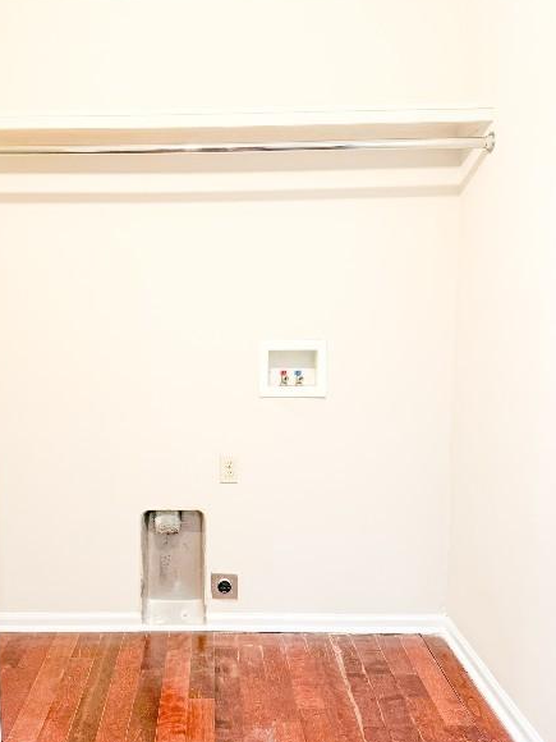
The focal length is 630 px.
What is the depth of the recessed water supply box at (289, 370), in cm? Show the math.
Edges: (260, 370), (326, 370)
Actual size ≈ 26.2 cm
Size in the image = 326 - 260 = 66 px
Depth = focal length * actual size / size in the image = 630 * 26.2 / 66 = 250.1 cm
